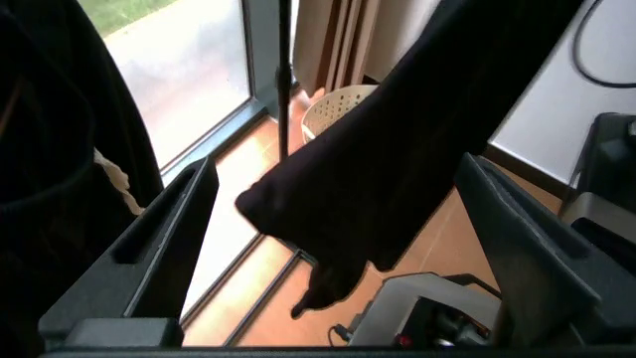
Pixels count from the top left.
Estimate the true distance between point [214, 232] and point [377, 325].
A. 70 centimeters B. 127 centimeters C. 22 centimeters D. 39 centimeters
A
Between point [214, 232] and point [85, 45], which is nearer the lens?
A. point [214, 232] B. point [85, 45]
B
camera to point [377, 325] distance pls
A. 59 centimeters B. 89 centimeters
B
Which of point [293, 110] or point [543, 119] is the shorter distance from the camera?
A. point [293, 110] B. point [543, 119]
B
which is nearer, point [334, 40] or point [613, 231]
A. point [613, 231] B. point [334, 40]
A
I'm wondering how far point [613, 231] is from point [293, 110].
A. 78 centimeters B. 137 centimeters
B
